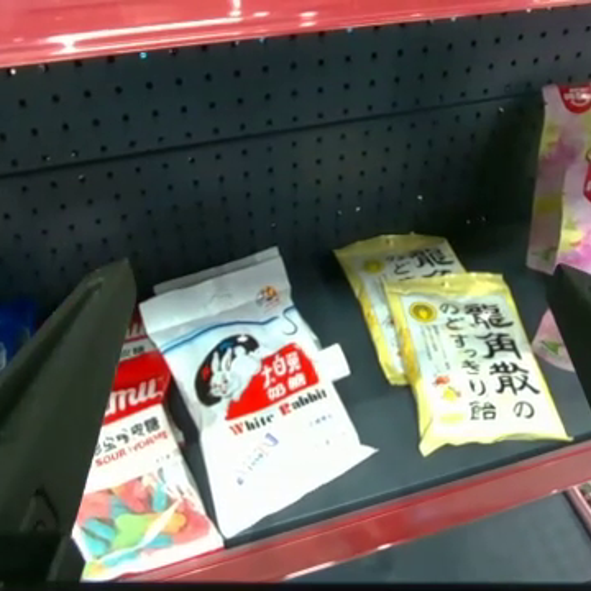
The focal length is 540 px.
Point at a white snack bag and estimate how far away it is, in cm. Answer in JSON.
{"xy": [230, 335], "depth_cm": 48.2}
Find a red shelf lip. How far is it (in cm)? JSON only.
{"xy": [281, 557], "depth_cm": 42.0}
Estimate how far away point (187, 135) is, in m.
0.475
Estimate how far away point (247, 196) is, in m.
0.536
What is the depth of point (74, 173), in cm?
46.5
